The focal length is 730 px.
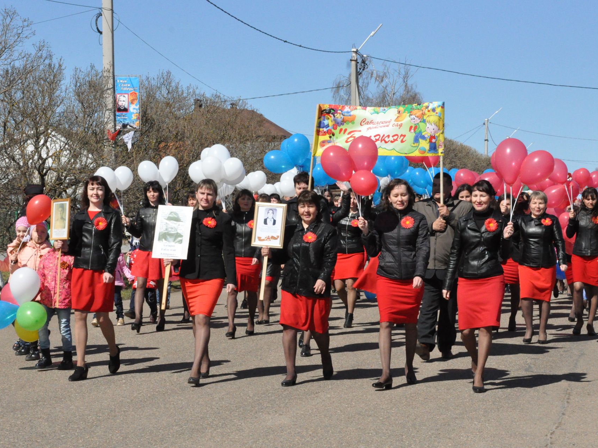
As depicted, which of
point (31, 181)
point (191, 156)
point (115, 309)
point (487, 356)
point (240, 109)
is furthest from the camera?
point (240, 109)

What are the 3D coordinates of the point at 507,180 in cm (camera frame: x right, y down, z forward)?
(243, -51, 850)

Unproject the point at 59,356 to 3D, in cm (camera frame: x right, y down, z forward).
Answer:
(-283, 157, 854)

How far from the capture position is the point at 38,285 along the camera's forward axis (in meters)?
7.30

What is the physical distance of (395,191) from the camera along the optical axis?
272 inches

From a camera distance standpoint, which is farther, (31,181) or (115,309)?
(31,181)

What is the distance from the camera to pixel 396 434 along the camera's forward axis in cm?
526

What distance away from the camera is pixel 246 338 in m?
9.77

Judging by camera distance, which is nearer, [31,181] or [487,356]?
[487,356]

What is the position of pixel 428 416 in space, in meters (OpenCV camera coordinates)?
(1.02, 1.52, 5.72)

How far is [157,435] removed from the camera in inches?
207

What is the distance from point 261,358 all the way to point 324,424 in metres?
2.85

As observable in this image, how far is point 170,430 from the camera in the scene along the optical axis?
17.6 ft

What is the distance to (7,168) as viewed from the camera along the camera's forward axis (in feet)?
44.3

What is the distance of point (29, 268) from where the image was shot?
7.29m

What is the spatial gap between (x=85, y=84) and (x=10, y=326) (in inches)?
387

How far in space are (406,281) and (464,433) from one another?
5.89 feet

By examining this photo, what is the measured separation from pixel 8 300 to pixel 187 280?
6.05ft

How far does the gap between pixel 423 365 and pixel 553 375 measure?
52.7 inches

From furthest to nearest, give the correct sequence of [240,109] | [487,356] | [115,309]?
[240,109]
[115,309]
[487,356]

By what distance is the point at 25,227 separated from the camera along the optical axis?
26.5ft

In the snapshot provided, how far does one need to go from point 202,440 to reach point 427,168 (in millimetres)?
10242
